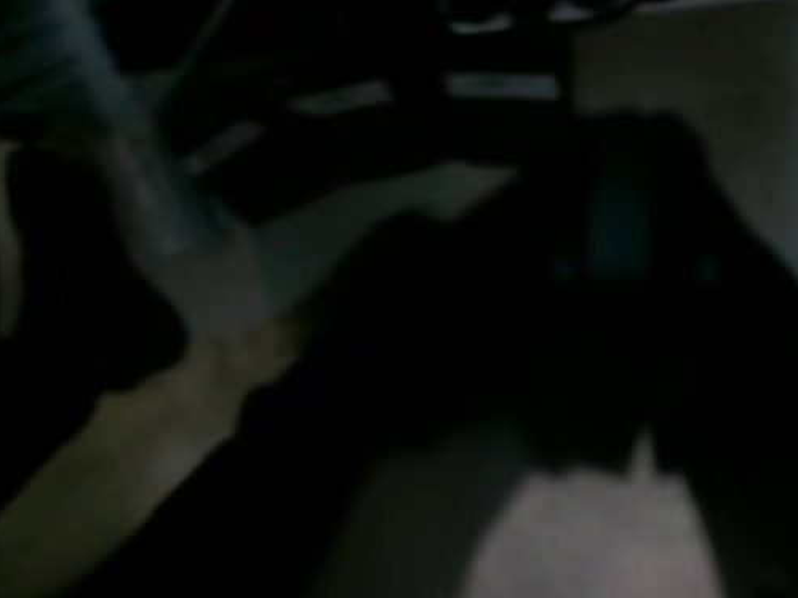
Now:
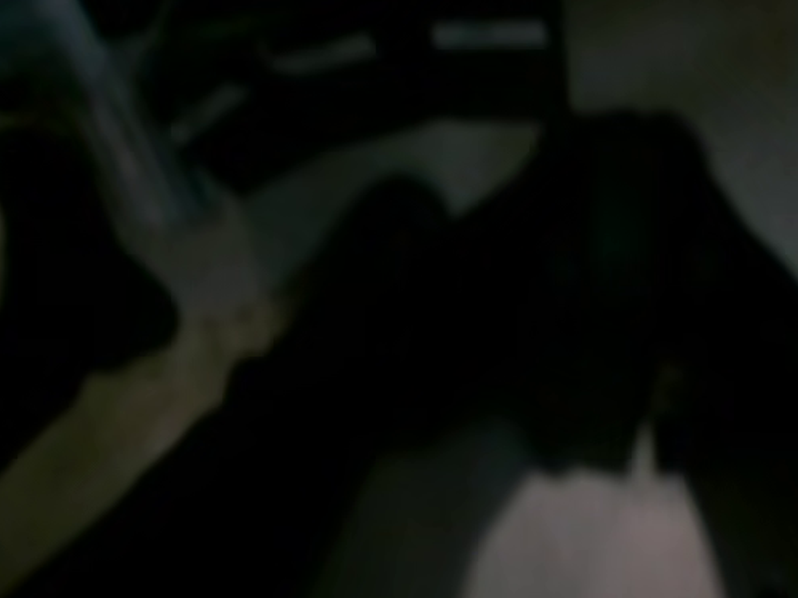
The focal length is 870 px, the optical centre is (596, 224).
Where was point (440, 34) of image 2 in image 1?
[454, 84]
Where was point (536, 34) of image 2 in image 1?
[547, 87]
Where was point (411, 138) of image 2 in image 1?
[421, 178]
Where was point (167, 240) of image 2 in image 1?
[178, 264]
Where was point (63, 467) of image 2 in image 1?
[67, 475]
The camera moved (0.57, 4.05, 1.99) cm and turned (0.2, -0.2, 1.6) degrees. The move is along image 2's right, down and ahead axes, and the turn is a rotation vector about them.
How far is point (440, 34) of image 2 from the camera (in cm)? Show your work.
Match in image 1: (454, 84)
Lens distortion: small
Corrected for the turn = (454, 84) rotated by (-0.2, 0.2, -1.6) degrees = (453, 91)
Shift in y = 91 - 34 = 57 px
Pixels from centre = 91 - 224 = -133 px
Depth = (focal length * move down - pixels from centre * move ahead) / shift = (870 * 4.05 - (-133) * 1.99) / 57 = (3523.5 - (-264.67)) / 57 = 3788.17 / 57 = 66.5 cm
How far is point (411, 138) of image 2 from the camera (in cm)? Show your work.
Match in image 1: (421, 178)
Lens distortion: small
Corrected for the turn = (421, 178) rotated by (-0.2, 0.2, -1.6) degrees = (423, 186)
Shift in y = 186 - 138 = 48 px
Pixels from centre = 186 - 224 = -38 px
Depth = (focal length * move down - pixels from centre * move ahead) / shift = (870 * 4.05 - (-38) * 1.99) / 48 = (3523.5 - (-75.62)) / 48 = 3599.12 / 48 = 75.0 cm
